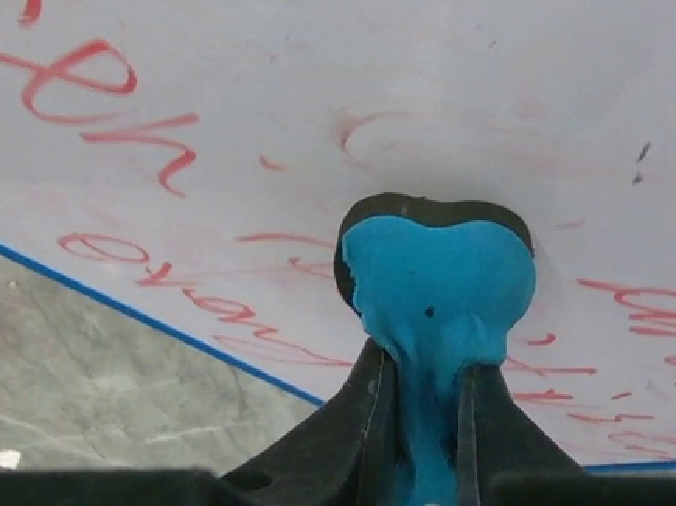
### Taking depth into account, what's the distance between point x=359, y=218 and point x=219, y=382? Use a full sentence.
Point x=359, y=218 and point x=219, y=382 sit about 17.0 cm from each other.

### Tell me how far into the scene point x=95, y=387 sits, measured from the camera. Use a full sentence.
Point x=95, y=387 has a depth from the camera of 28.5 cm.

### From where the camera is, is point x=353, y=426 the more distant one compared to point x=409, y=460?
No.

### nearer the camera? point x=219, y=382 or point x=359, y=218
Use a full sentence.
Looking at point x=219, y=382 and point x=359, y=218, the camera sits closer to point x=359, y=218.

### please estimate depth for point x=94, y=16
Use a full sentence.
Point x=94, y=16 appears at a camera distance of 12.1 cm.

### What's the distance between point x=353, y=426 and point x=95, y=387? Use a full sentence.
Point x=353, y=426 and point x=95, y=387 sit about 21.4 cm from each other.

